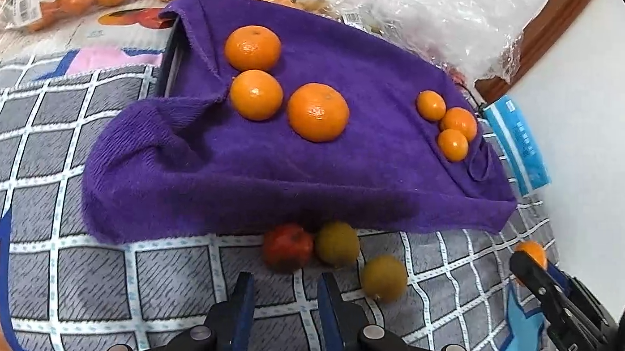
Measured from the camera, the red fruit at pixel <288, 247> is 125 mm away.
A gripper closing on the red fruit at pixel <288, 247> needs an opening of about 25 mm.
